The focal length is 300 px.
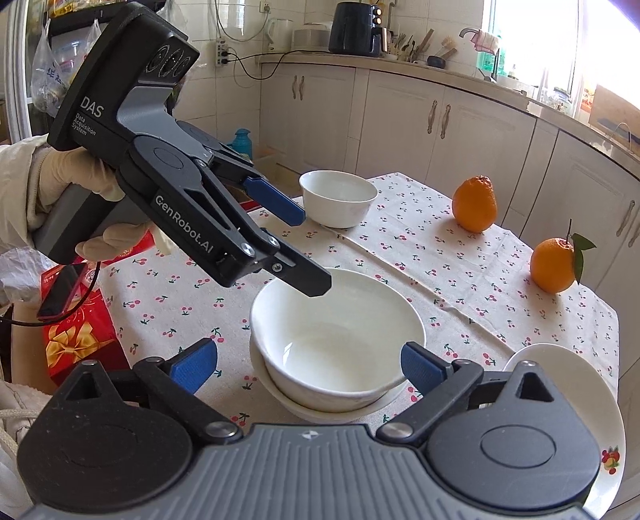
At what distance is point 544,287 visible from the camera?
0.34 m

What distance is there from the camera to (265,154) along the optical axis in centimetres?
179.7

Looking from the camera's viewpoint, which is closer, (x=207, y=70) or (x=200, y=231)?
(x=200, y=231)

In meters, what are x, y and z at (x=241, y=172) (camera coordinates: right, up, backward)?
(-0.052, 0.078, -0.215)

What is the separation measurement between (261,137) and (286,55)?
628mm

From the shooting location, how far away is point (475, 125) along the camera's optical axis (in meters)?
0.87

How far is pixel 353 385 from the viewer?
0.626 feet

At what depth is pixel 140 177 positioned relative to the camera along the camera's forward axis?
109 millimetres

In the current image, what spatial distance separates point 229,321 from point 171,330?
5.6 cm

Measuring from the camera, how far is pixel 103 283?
0.29 meters

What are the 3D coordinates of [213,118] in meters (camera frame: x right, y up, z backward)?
(-0.597, 0.958, -1.582)

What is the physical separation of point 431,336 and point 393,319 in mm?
101

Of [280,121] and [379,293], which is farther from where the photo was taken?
[280,121]

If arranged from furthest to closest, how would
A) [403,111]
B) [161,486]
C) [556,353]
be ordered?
1. [403,111]
2. [556,353]
3. [161,486]

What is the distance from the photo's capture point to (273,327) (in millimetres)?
190

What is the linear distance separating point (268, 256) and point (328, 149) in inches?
59.04

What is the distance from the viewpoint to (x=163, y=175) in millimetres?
109

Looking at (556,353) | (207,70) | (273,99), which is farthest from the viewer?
(273,99)

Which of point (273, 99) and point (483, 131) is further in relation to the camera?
point (273, 99)

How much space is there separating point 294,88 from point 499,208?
125.1 centimetres

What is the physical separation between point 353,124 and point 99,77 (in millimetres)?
1393

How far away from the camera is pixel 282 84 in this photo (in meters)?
1.51

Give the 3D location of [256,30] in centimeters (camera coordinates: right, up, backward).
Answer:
(-33.0, 150.3, -135.2)
